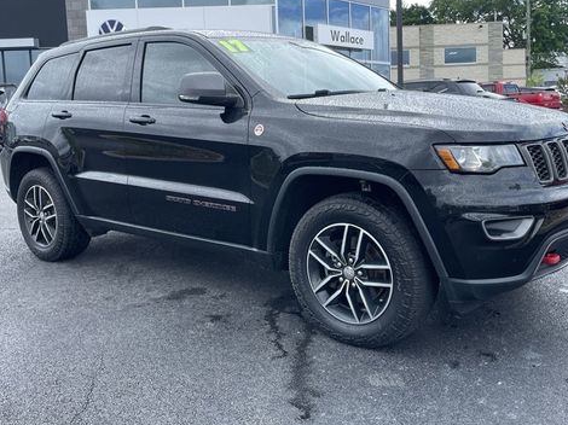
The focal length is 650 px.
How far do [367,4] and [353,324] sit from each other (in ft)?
96.8

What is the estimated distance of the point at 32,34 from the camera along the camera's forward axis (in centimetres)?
2542

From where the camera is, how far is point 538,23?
63.3 m

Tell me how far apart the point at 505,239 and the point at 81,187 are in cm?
319

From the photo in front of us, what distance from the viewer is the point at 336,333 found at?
3.56 metres

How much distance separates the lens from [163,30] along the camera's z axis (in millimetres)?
4473

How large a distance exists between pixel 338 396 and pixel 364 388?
0.15m

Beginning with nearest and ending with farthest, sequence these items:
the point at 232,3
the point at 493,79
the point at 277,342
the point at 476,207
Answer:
1. the point at 476,207
2. the point at 277,342
3. the point at 232,3
4. the point at 493,79

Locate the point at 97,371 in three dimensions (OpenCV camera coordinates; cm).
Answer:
(-95, 81, 336)

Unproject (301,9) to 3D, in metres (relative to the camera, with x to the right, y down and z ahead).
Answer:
(0.73, -8.50, 26.72)

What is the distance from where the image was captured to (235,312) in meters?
4.15

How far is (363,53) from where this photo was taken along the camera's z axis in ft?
102

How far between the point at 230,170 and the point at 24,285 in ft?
6.60

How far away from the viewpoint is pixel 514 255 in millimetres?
3095

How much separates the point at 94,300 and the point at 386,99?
2365 millimetres

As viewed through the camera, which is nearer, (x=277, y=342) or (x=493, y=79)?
(x=277, y=342)

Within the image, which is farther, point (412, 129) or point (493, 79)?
point (493, 79)

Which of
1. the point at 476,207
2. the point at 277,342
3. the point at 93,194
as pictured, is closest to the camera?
the point at 476,207

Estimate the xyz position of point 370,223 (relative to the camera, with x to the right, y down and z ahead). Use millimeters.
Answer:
(444, 58, 3334)

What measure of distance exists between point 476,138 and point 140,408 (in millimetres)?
2011

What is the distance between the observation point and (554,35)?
62813 millimetres

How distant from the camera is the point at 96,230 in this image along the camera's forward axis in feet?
16.5

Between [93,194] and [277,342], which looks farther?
[93,194]
